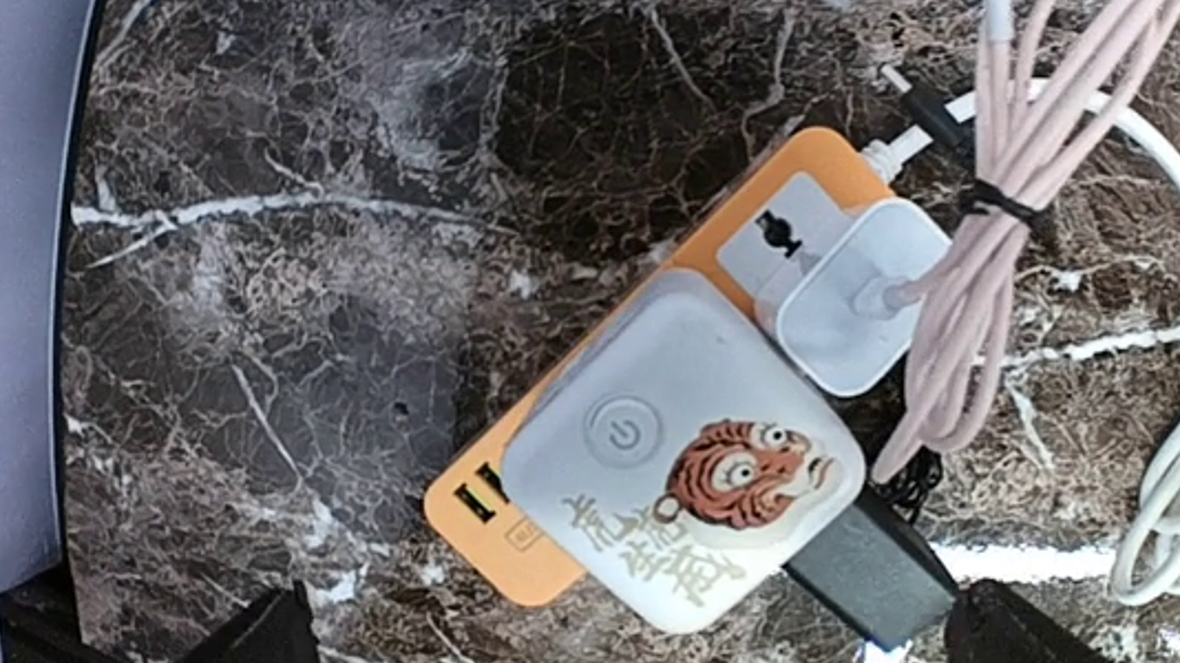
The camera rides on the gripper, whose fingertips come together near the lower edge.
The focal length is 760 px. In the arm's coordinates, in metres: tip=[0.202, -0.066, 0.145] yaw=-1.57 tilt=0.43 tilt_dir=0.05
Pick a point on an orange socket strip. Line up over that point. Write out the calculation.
Orange socket strip: pixel (473, 513)
Going straight down, the gripper lands at: (645, 523)
Gap right in the picture ≈ -0.049 m
Gap up in the picture ≈ -0.022 m
Picture right, in the arm's axes = (cos(yaw), sin(yaw)) = (cos(-1.57), sin(-1.57)) = (0.001, -1.000)
Picture up, in the arm's axes = (-sin(yaw), cos(yaw)) = (1.000, 0.001)
Move = gap right · picture right + gap up · picture up = -0.049 · (0.001, -1.000) + (-0.022) · (1.000, 0.001) = (-0.022, 0.049) m
New position = tip + move = (0.202, -0.066) + (-0.022, 0.049) = (0.180, -0.017) m
Distance to move = √((-0.022)² + 0.049²) = 0.054 m
Lined up already (within 0.02 m)? 0.054 ≥ 0.02, so no
